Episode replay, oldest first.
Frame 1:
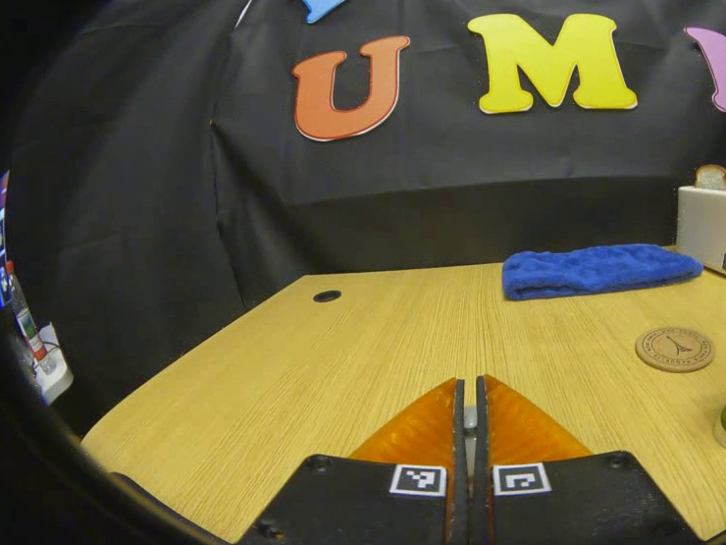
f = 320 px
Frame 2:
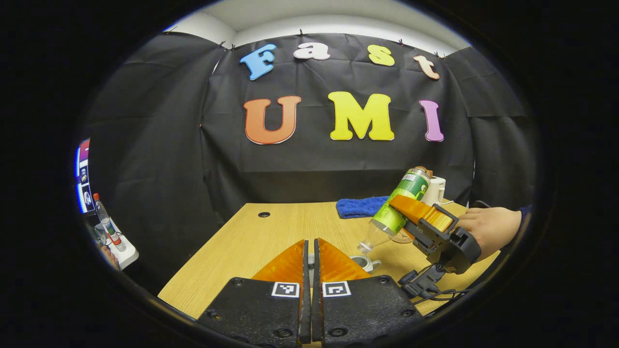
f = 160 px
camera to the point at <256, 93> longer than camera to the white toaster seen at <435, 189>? yep
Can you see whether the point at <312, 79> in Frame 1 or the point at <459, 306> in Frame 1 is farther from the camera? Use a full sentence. When the point at <312, 79> in Frame 1 and the point at <459, 306> in Frame 1 are compared by camera distance, the farther is the point at <312, 79> in Frame 1.
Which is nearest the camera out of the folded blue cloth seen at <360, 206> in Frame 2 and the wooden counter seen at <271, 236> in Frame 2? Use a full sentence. For the folded blue cloth seen at <360, 206> in Frame 2 versus the wooden counter seen at <271, 236> in Frame 2, closer to the camera is the wooden counter.
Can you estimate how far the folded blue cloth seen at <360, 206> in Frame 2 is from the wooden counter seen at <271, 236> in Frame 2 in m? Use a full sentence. The direct distance between the wooden counter seen at <271, 236> in Frame 2 and the folded blue cloth seen at <360, 206> in Frame 2 works out to 0.377 m.
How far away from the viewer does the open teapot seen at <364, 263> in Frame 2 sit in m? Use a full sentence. The distance from the camera to the open teapot seen at <364, 263> in Frame 2 comes out to 0.254 m.
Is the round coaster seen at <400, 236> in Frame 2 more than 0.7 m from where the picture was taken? nope
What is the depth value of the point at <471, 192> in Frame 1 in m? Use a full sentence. Looking through the camera, the point at <471, 192> in Frame 1 is about 0.544 m away.
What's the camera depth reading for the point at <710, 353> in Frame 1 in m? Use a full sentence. The point at <710, 353> in Frame 1 lies at roughly 0.143 m from the camera.
